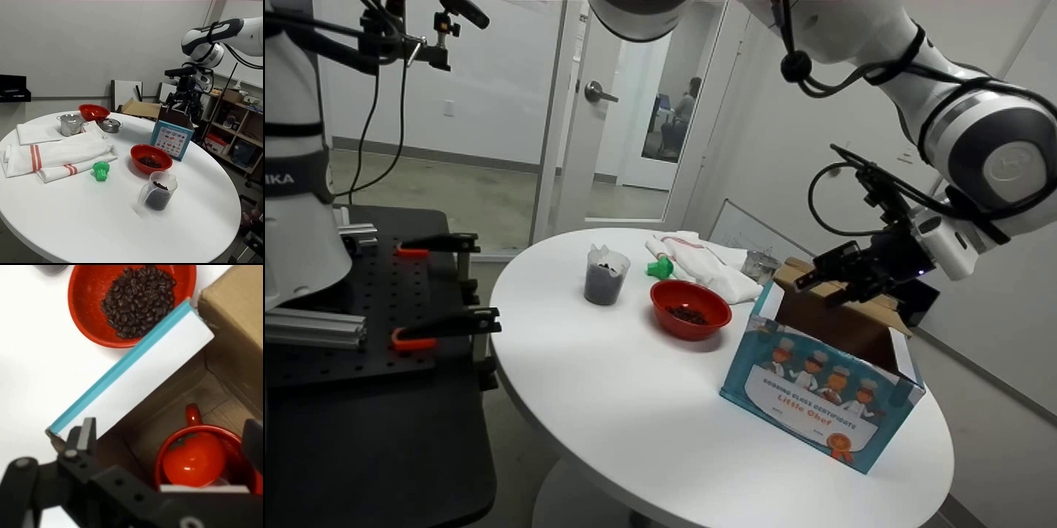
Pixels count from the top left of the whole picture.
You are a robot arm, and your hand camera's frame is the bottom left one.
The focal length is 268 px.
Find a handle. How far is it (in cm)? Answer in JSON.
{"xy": [192, 413], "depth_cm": 26.3}
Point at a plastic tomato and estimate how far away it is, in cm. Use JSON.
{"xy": [194, 461], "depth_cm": 22.9}
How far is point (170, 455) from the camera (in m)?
0.24
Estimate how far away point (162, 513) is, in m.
0.08
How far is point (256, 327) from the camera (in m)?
0.17
